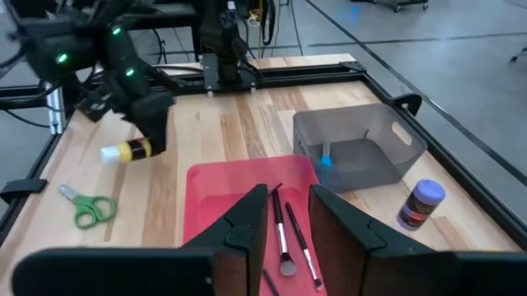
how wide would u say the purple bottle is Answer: 3.3 centimetres
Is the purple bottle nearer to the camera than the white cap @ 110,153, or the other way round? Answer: The purple bottle
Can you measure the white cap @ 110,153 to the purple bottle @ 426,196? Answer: 44.7 centimetres
